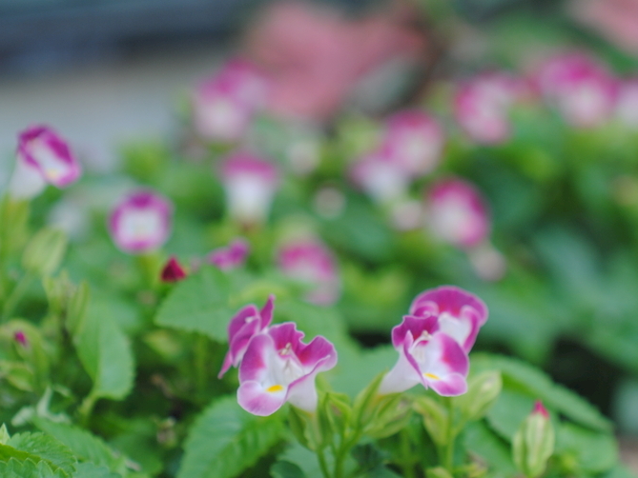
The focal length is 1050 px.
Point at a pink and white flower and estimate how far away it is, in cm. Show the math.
Position in the image: (282, 369)
Opposite edges: (239, 403), (325, 338)
Apparent size = √((325 - 239)² + (403 - 338)²) = 108 px
Physical size ≈ 2.9 cm
Depth = focal length · physical size / apparent size = 1050 · 2.9 / 108 = 28.2 cm
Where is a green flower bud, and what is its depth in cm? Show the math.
Position in the image: (534, 443)
Opposite edges: (528, 477), (541, 403)
Apparent size = √((541 - 528)² + (477 - 403)²) = 75 px
Physical size ≈ 2.3 cm
Depth = focal length · physical size / apparent size = 1050 · 2.3 / 75 = 32.2 cm
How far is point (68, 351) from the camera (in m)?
0.35
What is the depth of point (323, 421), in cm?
30.1
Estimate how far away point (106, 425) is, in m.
0.35
